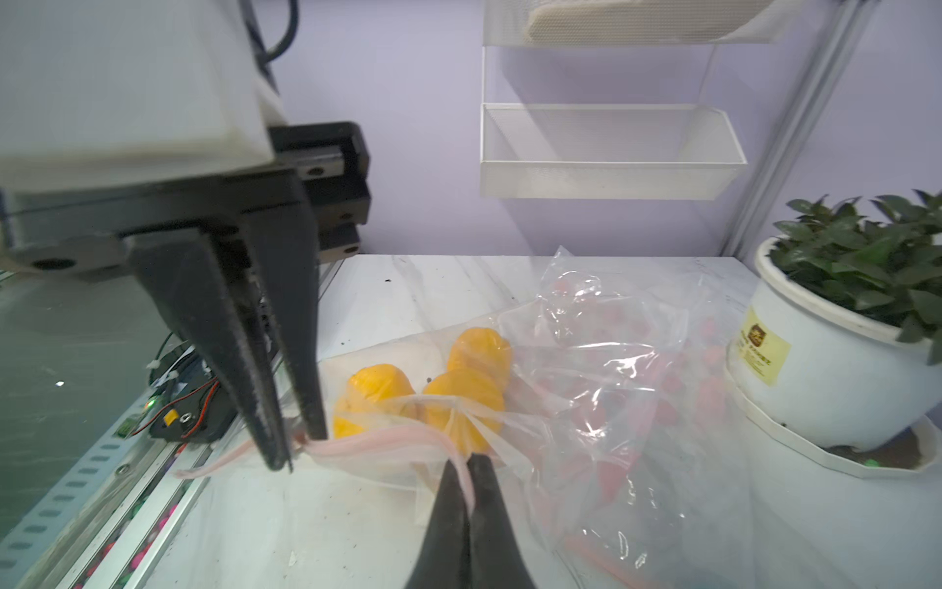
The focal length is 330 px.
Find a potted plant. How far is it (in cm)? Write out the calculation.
Position in the image: (835, 362)
Endpoints: (835, 205), (835, 445)
Size in pixels = 445 - 205 = 240 px
Real size ≈ 20.3 cm
Depth = focal length × real size / size in pixels = 330 × 20.3 / 240 = 27.9 cm
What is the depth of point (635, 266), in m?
0.574
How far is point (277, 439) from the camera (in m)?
0.111
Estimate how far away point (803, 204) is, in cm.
29.9
